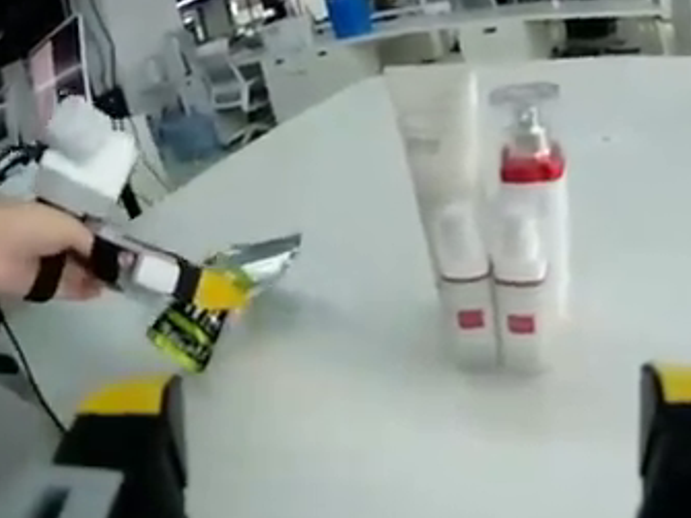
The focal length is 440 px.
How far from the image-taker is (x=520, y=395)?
0.793 feet

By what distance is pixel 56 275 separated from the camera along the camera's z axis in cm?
25.5

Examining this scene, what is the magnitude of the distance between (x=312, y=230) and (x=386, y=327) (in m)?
0.201

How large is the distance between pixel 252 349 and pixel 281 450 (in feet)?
0.352

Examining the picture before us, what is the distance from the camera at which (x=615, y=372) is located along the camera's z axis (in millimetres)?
226

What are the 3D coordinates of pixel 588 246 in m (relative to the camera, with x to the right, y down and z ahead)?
(0.207, -0.005, 0.330)

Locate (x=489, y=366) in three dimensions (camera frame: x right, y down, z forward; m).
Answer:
(0.089, 0.071, 0.260)

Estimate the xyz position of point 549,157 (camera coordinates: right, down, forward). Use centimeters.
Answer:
(11.0, -5.3, 21.0)

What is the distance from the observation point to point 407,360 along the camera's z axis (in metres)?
0.296

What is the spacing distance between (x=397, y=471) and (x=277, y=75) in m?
3.064

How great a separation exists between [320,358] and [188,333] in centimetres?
10.3

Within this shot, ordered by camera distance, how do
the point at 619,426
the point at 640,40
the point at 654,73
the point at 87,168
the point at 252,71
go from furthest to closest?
the point at 252,71
the point at 640,40
the point at 654,73
the point at 87,168
the point at 619,426

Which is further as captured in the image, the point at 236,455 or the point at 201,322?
the point at 201,322

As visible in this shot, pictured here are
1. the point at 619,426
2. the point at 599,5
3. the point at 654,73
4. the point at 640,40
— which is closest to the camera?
the point at 619,426

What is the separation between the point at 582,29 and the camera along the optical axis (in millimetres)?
2604

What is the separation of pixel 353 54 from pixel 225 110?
1361 mm

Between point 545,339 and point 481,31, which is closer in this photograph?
point 545,339

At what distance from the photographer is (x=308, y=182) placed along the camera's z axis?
2.039 ft

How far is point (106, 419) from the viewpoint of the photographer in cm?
8.7

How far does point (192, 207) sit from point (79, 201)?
42.7 centimetres

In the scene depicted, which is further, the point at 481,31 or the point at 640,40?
the point at 640,40

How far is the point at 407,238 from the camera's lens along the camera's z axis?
42.8cm

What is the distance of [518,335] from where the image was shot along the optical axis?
8.99 inches
